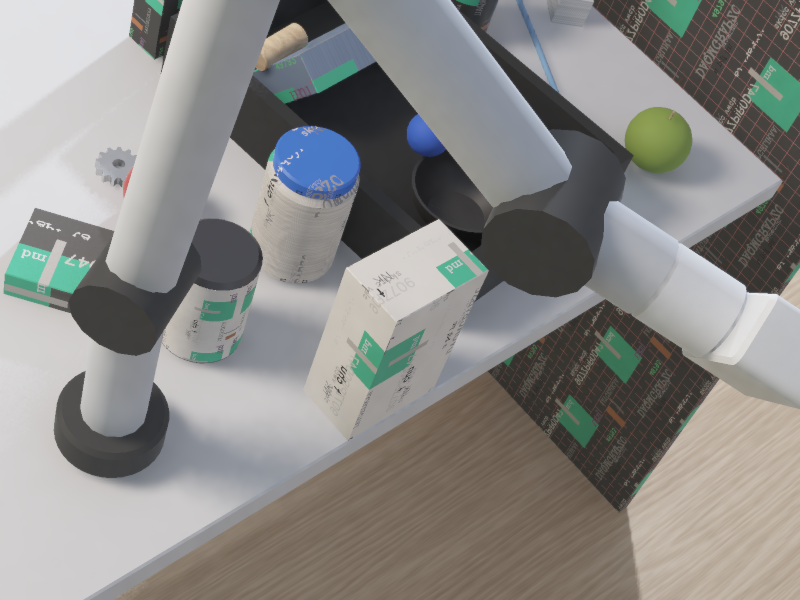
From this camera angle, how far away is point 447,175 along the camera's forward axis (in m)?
1.46

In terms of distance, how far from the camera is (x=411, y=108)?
1523 mm

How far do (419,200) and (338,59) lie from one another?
0.522ft

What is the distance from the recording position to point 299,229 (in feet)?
4.22

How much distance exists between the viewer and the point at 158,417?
119.0cm

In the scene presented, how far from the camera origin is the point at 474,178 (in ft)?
2.79

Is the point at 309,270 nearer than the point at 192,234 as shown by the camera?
No

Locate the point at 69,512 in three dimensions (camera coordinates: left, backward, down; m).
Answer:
(0.254, -1.160, 0.163)

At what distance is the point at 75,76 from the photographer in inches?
56.68

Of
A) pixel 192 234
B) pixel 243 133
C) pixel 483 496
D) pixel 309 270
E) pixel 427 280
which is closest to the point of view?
pixel 192 234

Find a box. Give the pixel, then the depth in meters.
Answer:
[53,258], 1.267 meters

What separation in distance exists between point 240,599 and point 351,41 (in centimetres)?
100.7

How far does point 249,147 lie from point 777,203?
0.79m

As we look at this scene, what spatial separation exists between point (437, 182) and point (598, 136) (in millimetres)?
162

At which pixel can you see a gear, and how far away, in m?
(114, 160), 1.377 m

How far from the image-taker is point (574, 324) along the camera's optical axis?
2.31m

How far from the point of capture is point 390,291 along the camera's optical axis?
115.0cm

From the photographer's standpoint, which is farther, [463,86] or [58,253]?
[58,253]

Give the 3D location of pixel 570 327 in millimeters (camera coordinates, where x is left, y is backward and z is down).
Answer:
(-262, -2316, 42)
